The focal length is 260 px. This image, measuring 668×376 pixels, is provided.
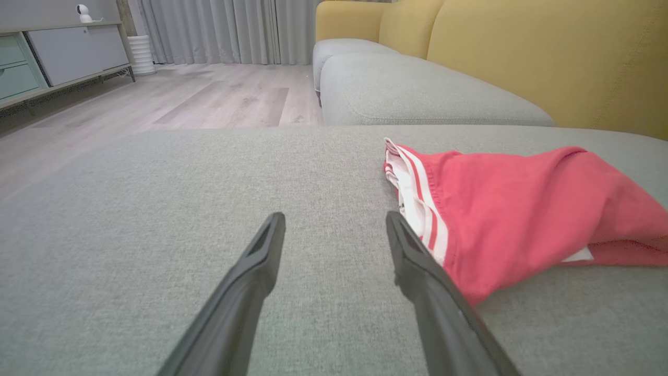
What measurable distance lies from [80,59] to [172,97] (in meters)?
0.677

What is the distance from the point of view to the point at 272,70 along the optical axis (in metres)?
2.926

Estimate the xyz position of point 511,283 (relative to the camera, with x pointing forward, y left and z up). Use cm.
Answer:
(14.4, -10.2, -4.9)

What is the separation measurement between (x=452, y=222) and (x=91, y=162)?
41.2 centimetres

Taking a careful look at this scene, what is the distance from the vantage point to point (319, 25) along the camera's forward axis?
2.476 meters

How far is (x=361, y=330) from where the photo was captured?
142 mm

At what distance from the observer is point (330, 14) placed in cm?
238.3

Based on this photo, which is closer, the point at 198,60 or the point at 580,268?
the point at 580,268

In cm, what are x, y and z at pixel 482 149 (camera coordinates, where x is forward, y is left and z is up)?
(31.6, -18.6, 6.2)

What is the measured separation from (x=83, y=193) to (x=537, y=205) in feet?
1.287

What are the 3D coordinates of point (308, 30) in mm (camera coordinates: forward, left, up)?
(3139, 316, 2109)

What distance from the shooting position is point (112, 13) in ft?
7.576

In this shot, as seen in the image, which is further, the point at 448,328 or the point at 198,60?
the point at 198,60

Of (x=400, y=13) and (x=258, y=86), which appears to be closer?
(x=400, y=13)

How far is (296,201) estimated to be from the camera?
0.741 ft

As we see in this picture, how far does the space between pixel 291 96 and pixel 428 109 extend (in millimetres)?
1600

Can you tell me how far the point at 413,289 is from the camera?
8.1 cm

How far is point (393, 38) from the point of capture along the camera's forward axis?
2.024 m

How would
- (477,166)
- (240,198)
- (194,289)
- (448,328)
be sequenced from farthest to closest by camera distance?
1. (240,198)
2. (477,166)
3. (194,289)
4. (448,328)

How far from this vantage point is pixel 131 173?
0.272 meters

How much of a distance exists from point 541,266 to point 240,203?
0.221 m

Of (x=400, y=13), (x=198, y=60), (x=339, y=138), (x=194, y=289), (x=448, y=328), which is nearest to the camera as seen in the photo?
(x=448, y=328)

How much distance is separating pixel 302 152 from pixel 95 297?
0.739 feet
